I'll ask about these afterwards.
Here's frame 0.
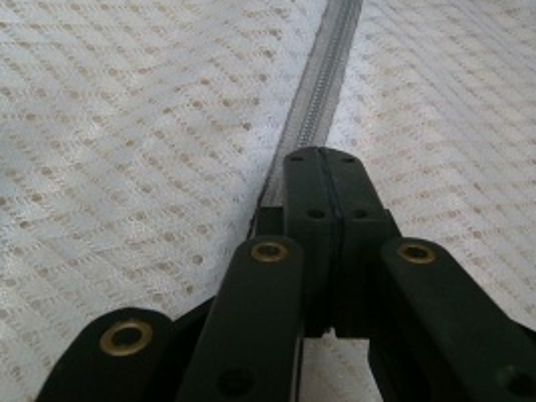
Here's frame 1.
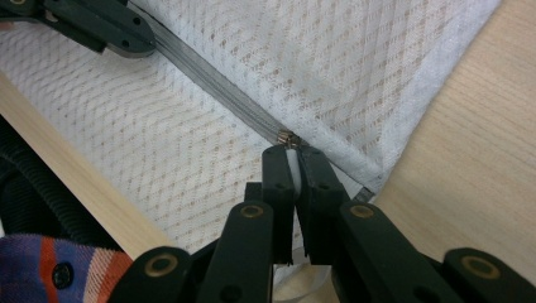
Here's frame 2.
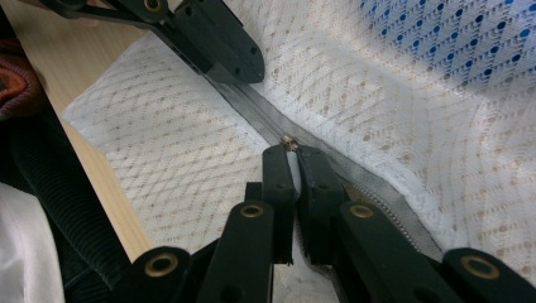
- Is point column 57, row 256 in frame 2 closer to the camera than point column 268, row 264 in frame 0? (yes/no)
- no
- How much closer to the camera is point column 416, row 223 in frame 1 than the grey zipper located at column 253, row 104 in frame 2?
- 0.9 inches
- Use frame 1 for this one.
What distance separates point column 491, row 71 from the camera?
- 3.9 inches
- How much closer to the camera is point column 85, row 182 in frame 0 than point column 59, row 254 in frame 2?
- 2.5 inches
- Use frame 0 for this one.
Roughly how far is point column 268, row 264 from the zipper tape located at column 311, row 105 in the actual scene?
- 2.6 inches
